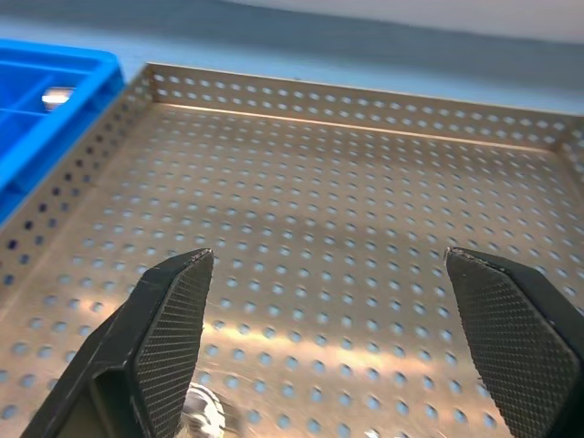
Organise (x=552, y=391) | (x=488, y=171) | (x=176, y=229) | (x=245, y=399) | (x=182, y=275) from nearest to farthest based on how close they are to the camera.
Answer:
(x=552, y=391) < (x=182, y=275) < (x=245, y=399) < (x=176, y=229) < (x=488, y=171)

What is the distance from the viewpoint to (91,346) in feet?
0.207

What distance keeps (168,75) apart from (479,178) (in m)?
0.327

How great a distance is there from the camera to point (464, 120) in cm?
36.2

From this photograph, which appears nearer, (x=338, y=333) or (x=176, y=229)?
(x=338, y=333)

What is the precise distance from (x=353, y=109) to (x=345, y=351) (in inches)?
9.63

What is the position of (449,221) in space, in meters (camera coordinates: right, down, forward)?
(0.140, 0.001, 0.309)

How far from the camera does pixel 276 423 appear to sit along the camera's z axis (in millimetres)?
196

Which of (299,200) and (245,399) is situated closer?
(245,399)

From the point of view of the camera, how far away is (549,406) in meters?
0.062

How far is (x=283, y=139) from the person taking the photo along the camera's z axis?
36.3cm

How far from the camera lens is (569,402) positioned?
0.205 ft

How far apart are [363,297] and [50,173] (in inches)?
9.31

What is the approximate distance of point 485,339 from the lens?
83 mm

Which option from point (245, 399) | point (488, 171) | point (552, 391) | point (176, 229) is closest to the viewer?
point (552, 391)

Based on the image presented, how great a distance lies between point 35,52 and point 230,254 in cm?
26.0

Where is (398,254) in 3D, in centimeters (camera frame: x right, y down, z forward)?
(8.7, 2.7, 28.2)

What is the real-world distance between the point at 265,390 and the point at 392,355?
0.083m

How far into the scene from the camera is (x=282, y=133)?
368 millimetres

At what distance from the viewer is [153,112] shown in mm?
374

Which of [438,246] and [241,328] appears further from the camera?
[438,246]

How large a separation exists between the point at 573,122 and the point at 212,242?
1.191 feet

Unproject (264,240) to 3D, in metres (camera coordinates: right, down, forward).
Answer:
(-0.018, 0.016, 0.281)
